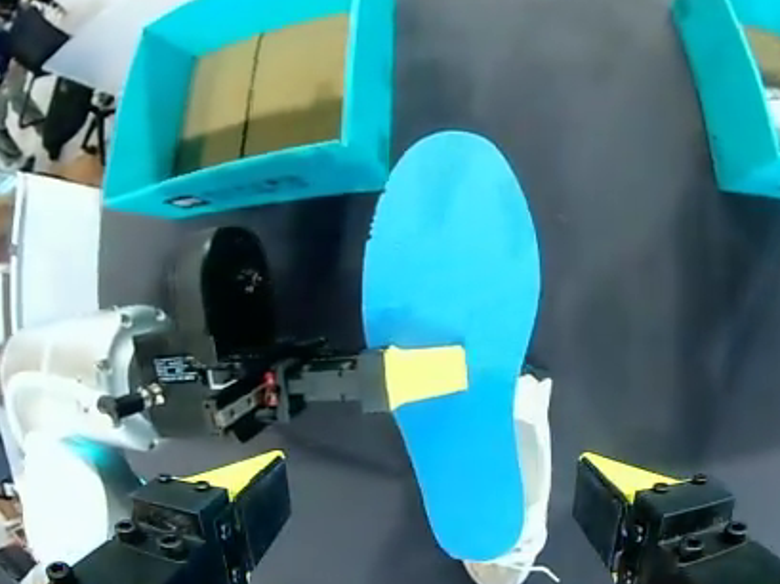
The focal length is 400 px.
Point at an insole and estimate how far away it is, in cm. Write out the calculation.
Position in the image: (452, 268)
Edge pixels: (370, 346), (527, 346)
Size in pixels = 527 - 370 = 157 px
True size ≈ 7.7 cm
Distance from the camera = focal length · true size / size in pixels = 400 · 7.7 / 157 = 19.6 cm
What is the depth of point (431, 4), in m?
0.438
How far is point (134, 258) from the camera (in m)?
0.541
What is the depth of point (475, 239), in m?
0.194
